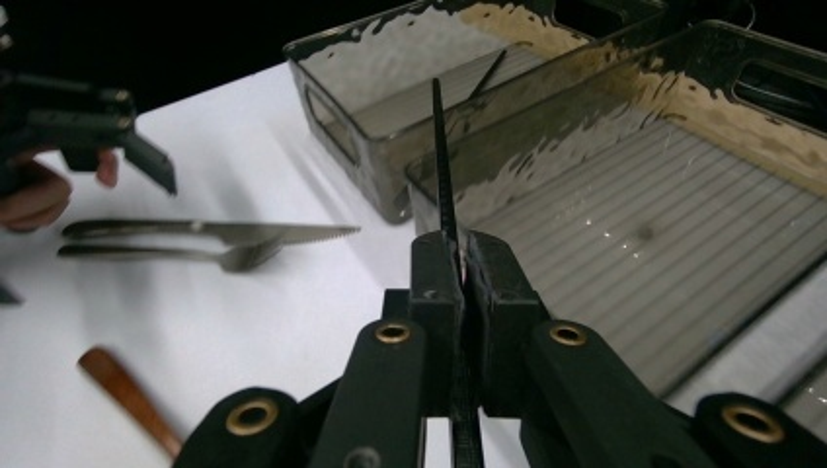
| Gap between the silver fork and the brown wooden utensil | 0.070 m |
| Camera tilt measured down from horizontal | 49° |
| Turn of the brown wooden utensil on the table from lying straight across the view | 34° |
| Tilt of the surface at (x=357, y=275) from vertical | 90° |
